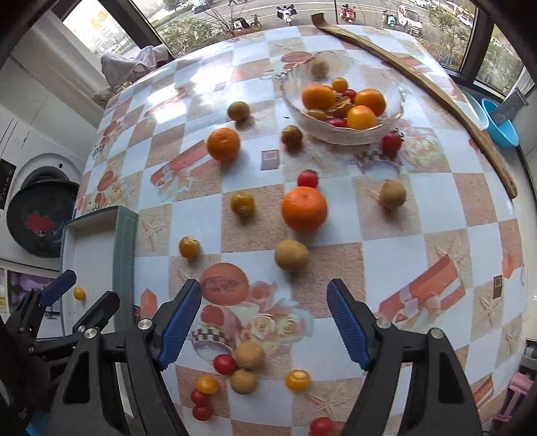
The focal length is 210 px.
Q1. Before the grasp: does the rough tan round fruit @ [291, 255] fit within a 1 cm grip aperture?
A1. No.

